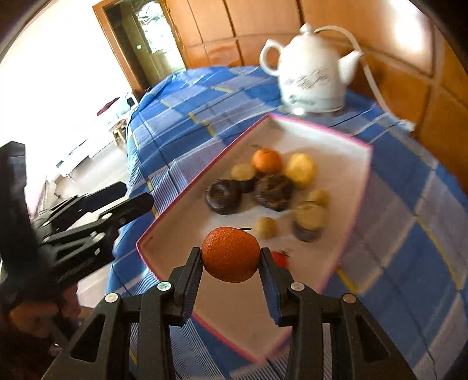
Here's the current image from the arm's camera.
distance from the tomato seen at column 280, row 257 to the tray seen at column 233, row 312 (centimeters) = 7
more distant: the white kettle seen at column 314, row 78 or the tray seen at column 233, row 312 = white kettle
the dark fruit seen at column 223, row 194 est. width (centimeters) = 4
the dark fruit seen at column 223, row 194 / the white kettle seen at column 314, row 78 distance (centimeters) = 27
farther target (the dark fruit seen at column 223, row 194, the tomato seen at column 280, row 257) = dark fruit
